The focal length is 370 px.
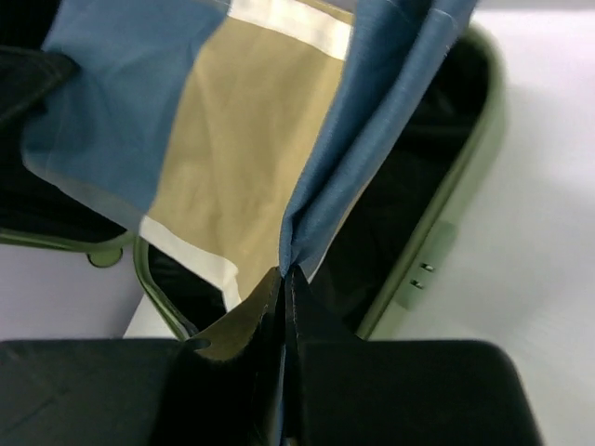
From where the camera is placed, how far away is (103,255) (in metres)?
0.605

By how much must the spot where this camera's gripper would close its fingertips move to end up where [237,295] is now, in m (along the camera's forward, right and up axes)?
(0.080, -0.033, -0.025)

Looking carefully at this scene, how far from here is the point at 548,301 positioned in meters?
0.316

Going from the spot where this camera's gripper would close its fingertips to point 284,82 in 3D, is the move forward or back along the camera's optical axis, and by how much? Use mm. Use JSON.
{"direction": "forward", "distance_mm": 67}

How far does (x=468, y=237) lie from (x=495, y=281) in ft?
0.166

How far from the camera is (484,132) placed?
0.277 meters

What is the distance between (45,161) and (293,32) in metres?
0.206

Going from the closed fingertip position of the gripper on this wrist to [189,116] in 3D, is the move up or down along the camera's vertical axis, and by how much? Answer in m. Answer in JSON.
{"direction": "up", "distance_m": 0.090}

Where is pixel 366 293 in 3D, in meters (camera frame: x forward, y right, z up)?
(0.403, 0.074, -0.074)

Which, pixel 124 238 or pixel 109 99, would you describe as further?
pixel 124 238

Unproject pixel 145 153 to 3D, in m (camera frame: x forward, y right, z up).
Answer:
(0.251, -0.106, 0.049)

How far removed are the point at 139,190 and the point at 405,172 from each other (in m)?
0.276

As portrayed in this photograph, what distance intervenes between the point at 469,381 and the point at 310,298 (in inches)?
2.96

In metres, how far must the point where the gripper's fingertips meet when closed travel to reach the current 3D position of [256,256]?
0.076

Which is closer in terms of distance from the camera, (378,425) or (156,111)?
(378,425)

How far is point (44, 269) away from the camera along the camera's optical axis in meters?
0.604

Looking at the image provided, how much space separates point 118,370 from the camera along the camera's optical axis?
0.032 metres

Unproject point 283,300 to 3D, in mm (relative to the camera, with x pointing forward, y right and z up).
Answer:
(107, -5, -22)

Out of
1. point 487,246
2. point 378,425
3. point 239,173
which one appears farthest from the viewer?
point 487,246

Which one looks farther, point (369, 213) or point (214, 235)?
point (369, 213)

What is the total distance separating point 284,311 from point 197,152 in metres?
0.166

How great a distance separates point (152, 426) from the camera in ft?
0.096

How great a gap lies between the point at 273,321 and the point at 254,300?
0.013 meters

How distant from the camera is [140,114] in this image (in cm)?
24.6

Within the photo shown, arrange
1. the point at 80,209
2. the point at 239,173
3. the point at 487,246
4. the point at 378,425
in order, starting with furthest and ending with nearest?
the point at 80,209 > the point at 487,246 > the point at 239,173 > the point at 378,425

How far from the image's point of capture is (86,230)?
0.529 meters

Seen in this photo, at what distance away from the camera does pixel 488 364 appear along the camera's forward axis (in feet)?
0.105
